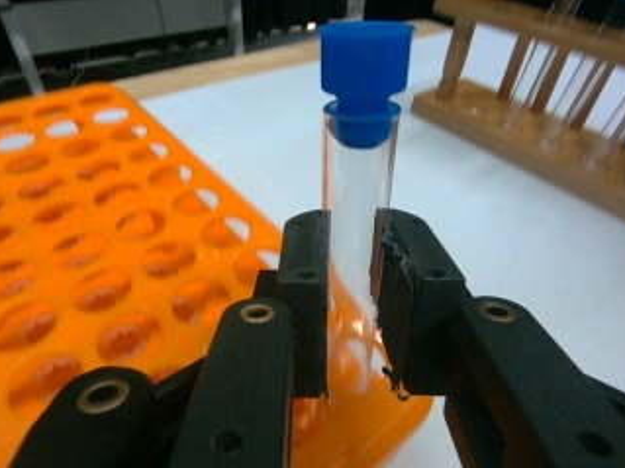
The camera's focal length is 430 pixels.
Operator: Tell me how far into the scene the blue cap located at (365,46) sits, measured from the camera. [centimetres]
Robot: 6.0 centimetres
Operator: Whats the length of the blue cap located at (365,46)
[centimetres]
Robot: 1.8 centimetres
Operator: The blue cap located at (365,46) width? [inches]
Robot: 0.5 inches
